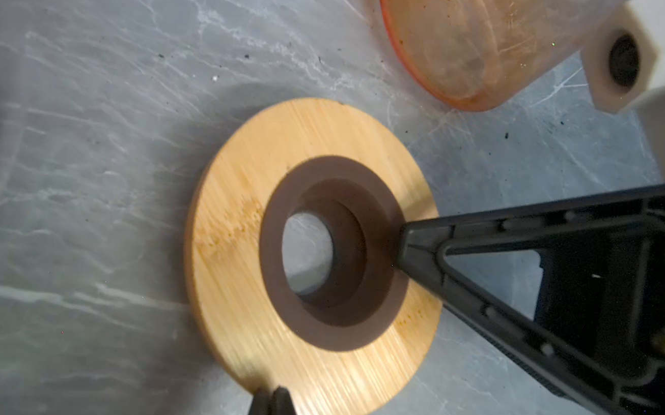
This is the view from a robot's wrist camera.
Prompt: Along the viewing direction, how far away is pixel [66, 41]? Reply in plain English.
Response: In camera coordinates, pixel [66, 41] has a depth of 9.9 cm.

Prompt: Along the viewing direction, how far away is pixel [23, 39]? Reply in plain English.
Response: In camera coordinates, pixel [23, 39] has a depth of 9.2 cm.

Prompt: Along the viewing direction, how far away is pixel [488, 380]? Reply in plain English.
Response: In camera coordinates, pixel [488, 380] has a depth of 19.1 cm.

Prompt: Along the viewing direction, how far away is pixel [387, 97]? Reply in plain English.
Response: In camera coordinates, pixel [387, 97] has a depth of 18.0 cm.

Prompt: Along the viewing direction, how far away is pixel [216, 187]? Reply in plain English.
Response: In camera coordinates, pixel [216, 187] has a depth of 9.4 cm.

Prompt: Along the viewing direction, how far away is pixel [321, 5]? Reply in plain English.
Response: In camera coordinates, pixel [321, 5] has a depth of 16.5 cm.

